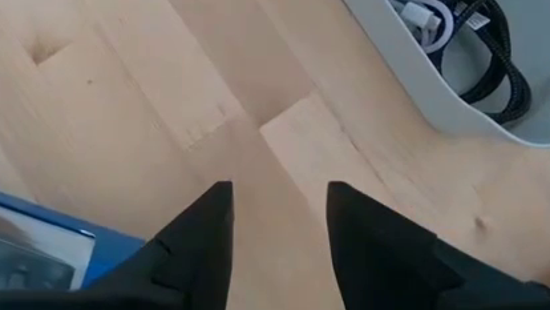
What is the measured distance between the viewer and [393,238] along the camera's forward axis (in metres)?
0.076

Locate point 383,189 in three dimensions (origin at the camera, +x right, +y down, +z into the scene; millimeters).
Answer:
(69, 22, 285)

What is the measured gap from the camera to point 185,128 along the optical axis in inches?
10.80

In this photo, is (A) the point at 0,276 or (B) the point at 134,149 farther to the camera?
(B) the point at 134,149

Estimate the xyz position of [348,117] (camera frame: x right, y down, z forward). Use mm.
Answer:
(47, -25, 284)

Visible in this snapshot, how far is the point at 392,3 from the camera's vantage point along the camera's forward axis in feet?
0.922

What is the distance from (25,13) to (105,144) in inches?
4.01

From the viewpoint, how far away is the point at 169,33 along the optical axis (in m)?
0.274

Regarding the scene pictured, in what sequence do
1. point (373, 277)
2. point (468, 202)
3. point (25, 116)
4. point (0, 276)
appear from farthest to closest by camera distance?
point (468, 202)
point (25, 116)
point (0, 276)
point (373, 277)

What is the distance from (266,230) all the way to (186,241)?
210 mm

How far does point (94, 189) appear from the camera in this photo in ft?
0.881

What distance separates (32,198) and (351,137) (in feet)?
0.682

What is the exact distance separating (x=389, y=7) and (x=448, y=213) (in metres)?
0.141

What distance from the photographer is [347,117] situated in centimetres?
28.4

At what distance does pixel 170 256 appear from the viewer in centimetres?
6.6

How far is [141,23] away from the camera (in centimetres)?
27.3

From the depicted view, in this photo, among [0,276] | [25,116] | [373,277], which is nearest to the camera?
[373,277]

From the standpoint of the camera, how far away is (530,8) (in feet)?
0.967

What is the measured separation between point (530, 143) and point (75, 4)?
0.278 meters

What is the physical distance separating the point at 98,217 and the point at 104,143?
0.155 ft

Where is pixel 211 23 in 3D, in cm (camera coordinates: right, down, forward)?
(-4.2, -8.7, 27.7)

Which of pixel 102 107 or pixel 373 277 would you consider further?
pixel 102 107

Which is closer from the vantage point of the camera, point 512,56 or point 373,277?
point 373,277
